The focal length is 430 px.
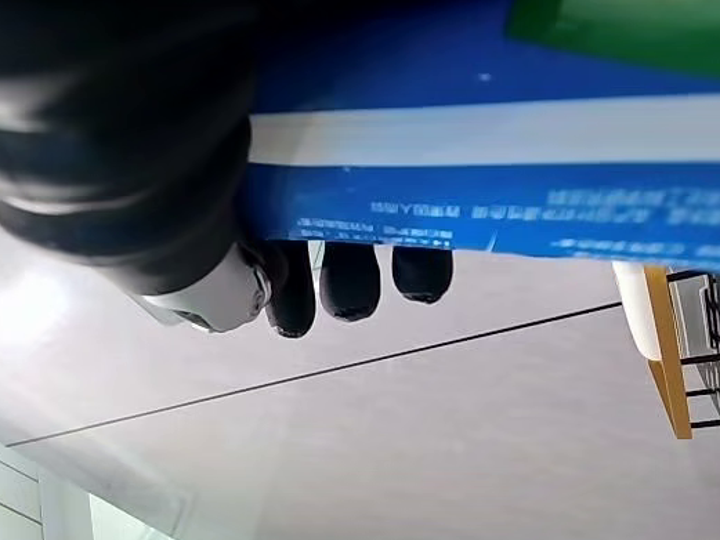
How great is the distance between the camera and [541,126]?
0.065m

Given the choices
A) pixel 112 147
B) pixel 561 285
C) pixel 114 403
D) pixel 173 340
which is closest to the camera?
pixel 112 147

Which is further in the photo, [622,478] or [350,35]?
[622,478]

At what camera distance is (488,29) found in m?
0.069

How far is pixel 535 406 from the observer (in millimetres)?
613

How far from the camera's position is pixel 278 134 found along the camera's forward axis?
0.268 feet

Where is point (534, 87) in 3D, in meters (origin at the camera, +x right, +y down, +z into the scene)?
(0.024, -0.025, 0.065)

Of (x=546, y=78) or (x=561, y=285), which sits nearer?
(x=546, y=78)

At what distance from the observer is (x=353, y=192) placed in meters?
0.080

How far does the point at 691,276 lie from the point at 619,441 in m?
0.332

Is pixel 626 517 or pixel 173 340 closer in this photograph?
pixel 173 340

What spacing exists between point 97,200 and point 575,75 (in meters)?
0.071

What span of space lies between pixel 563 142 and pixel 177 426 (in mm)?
870

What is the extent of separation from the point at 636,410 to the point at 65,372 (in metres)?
0.885

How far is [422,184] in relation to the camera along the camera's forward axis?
0.075 metres

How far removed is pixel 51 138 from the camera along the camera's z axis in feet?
0.185

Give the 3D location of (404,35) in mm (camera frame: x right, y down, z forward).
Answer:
(7, -38, 73)

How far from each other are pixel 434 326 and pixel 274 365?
24.4 centimetres

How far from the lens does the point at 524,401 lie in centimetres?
60.9

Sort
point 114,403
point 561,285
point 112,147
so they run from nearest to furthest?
point 112,147 → point 561,285 → point 114,403

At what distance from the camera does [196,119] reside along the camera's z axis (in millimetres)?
66

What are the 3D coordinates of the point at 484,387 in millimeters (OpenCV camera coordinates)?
(163, 157, 602)

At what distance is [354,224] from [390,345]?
0.506 m
